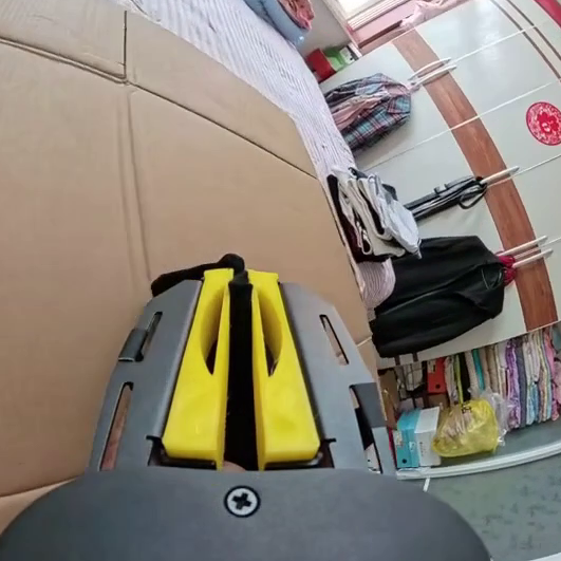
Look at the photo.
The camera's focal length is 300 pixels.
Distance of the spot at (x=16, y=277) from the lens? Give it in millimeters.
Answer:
221 mm
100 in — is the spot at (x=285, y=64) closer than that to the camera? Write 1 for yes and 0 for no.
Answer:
1
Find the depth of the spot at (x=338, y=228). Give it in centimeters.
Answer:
107.0 cm
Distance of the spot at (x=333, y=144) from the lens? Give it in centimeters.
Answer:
164.6 cm
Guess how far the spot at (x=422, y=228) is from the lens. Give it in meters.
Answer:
2.438 m
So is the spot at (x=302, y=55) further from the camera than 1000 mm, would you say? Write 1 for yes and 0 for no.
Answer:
1
